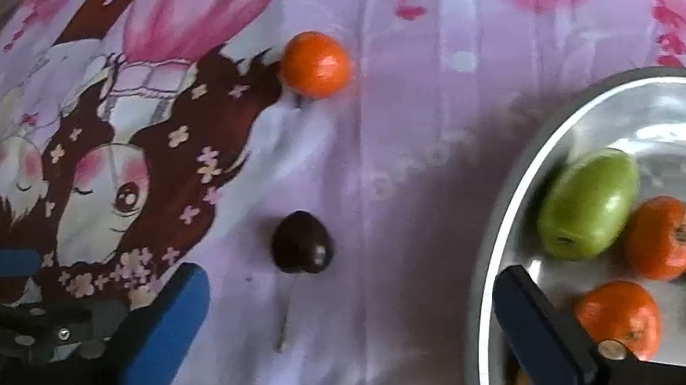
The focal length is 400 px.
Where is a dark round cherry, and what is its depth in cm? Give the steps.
Location: (302, 251)
Opposite edges: (302, 210), (302, 273)
Size in the image = 273 − 210 = 63 px
Real size ≈ 2.8 cm
Depth = focal length × real size ÷ size in the image = 400 × 2.8 ÷ 63 = 17.8 cm
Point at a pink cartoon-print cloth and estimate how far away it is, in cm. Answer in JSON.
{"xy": [405, 154], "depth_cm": 18.8}
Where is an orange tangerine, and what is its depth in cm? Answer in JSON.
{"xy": [316, 72], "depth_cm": 19.3}
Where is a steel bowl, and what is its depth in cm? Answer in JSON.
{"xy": [663, 90], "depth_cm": 14.7}
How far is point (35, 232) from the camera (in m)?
0.211
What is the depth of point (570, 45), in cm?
19.6
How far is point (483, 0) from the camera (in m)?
0.217
